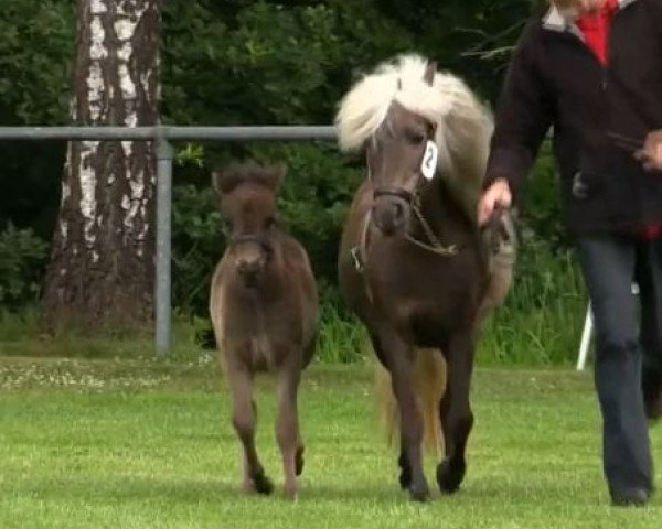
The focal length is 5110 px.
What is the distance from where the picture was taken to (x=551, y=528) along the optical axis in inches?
674

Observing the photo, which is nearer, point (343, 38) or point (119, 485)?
point (119, 485)

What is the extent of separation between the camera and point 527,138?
19344mm

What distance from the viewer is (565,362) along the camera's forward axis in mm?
32062

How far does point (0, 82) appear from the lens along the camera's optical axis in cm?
4169

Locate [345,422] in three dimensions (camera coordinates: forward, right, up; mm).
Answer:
(26547, 77, -823)

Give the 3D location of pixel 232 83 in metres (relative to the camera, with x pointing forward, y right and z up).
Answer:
(43.94, -0.85, 1.56)

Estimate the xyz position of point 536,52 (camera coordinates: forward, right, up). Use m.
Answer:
(18.98, 0.77, 0.79)

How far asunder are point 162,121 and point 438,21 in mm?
3984

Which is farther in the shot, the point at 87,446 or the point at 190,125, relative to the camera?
the point at 190,125

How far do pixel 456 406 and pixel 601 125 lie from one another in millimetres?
2392

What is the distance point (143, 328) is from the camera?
106 ft

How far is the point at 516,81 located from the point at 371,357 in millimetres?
6591

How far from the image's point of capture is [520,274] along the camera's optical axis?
34406mm

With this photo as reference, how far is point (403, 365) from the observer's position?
67.2 ft

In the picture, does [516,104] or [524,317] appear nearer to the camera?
[516,104]

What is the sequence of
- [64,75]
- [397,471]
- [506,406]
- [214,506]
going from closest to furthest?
[214,506] → [397,471] → [506,406] → [64,75]

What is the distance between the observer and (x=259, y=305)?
20766 millimetres

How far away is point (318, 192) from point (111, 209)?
22.7ft

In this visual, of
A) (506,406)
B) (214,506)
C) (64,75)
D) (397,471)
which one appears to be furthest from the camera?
(64,75)

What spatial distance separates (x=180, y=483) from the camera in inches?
825

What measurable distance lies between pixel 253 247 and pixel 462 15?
25.4 metres

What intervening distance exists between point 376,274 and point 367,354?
8.97 meters
